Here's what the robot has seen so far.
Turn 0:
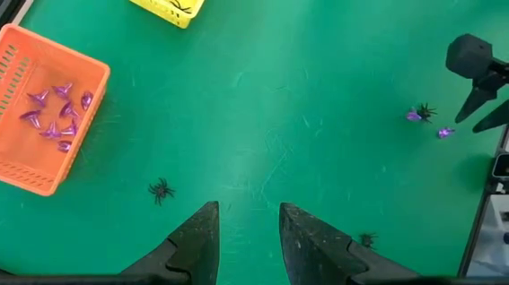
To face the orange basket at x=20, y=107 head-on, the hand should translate 0.252 m to the left and 0.002 m up.
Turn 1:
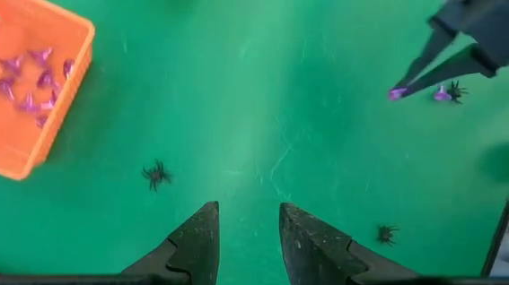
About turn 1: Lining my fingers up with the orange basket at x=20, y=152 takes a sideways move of 0.216 m to the left.
